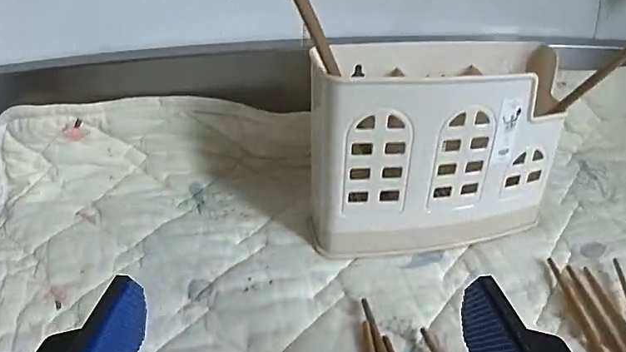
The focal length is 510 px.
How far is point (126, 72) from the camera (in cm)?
43.4
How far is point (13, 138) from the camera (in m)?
0.430
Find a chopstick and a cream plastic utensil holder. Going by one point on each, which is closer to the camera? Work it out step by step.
Chopstick: pixel (310, 22), depth ≈ 27.8 cm
Cream plastic utensil holder: pixel (434, 156), depth ≈ 34.1 cm
Compare the depths: 27.8 < 34.1
Answer: chopstick
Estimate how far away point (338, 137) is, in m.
0.330
